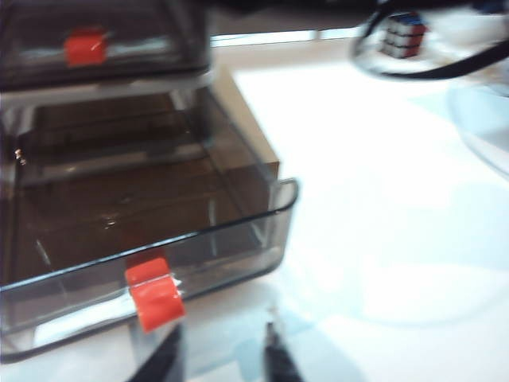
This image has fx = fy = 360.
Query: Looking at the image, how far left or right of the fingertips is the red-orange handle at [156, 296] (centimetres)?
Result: left by 2.7
